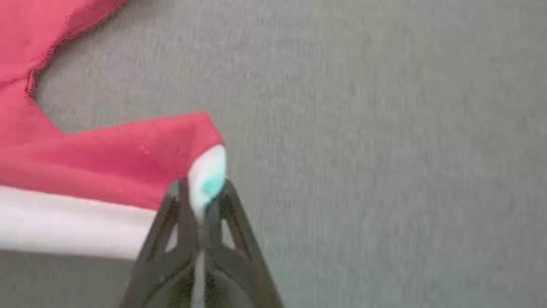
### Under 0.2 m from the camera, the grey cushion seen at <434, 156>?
Nope

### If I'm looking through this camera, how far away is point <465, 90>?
Roughly 0.269 m

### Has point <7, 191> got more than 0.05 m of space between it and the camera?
Yep

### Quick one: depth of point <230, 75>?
Roughly 0.246 m

